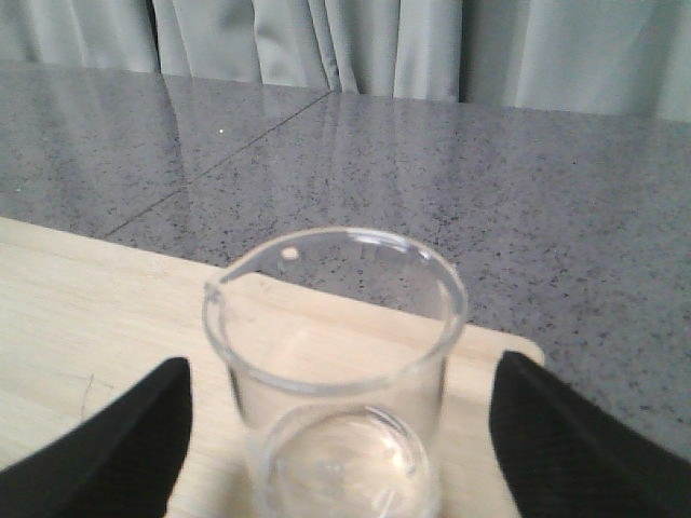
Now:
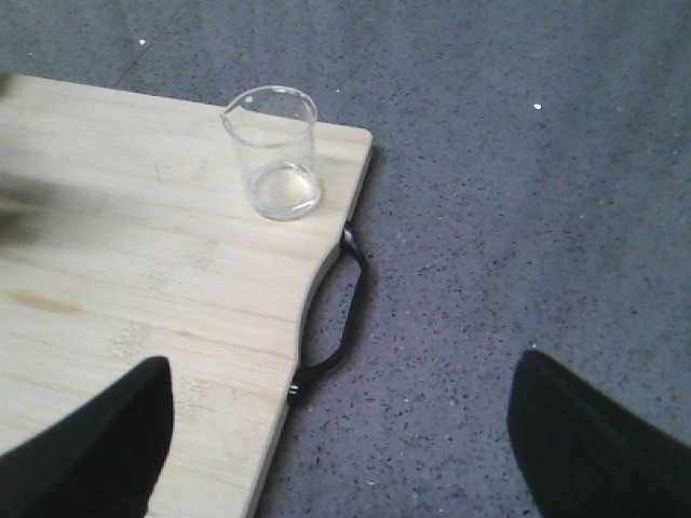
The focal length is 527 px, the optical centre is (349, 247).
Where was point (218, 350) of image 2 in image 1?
out of view
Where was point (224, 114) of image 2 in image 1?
[215, 285]
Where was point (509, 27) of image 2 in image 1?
out of view
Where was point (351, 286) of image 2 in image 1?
out of view
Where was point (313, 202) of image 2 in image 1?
out of view
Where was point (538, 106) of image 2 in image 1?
out of view
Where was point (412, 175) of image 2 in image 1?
hidden
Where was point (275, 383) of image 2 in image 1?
out of view
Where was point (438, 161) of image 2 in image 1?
[689, 422]
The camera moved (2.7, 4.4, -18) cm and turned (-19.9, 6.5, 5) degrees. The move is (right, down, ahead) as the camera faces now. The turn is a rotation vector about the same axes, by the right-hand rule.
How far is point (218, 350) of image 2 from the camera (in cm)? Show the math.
In image 1: out of view, so can't triangulate
Depth ≈ 25.7 cm
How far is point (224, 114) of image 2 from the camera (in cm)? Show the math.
In image 1: (215, 285)
Lens distortion: small
Corrected for the turn = (215, 285) rotated by (19.9, -6.5, -5) degrees = (139, 112)
Shift in x = 139 - 224 = -85 px
Pixels from centre = 139 - 349 = -210 px
Depth = (focal length × move right - pixels from centre × move ahead) / shift = (527 × 2.7 - (-210) × (-18)) / (-85) = (1422.9 - 3780) / (-85) = -2357.1 / (-85) = 27.7 cm
